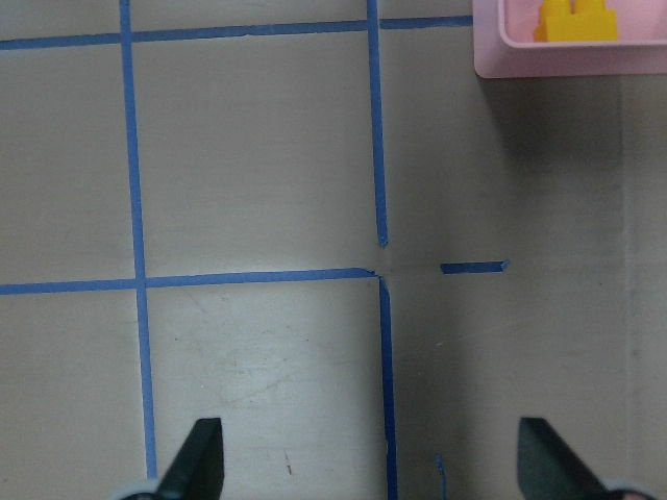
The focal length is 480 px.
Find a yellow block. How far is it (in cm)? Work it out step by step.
Pixel: (591, 23)
Edges: (540, 20), (616, 20)
Size in pixels = 616 − 540 = 76 px
Physical size ≈ 6.8 cm
Distance = focal length × physical size / size in pixels = 480 × 6.8 / 76 = 42.9 cm
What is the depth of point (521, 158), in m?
0.471
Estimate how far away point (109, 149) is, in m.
0.474
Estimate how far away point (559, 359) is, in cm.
47.8
